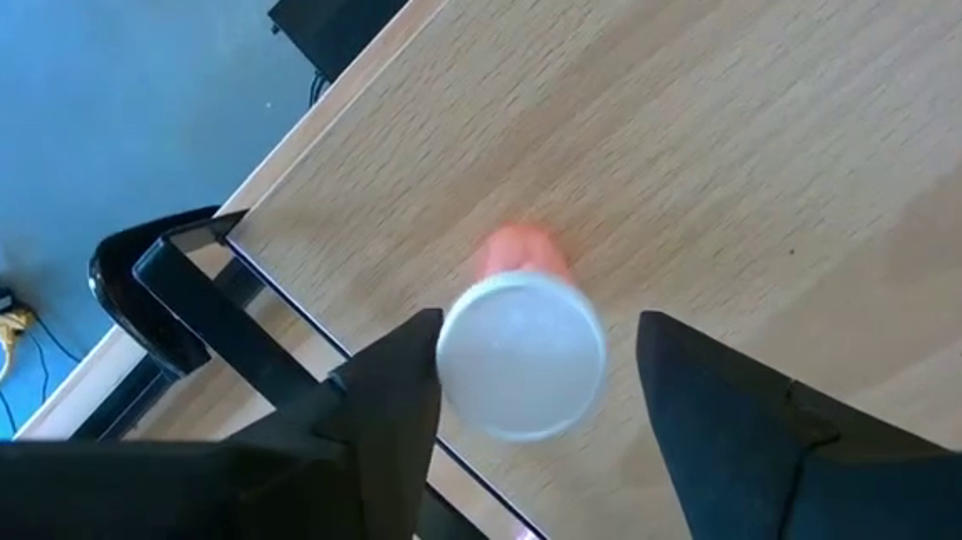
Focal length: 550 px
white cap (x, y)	(521, 358)
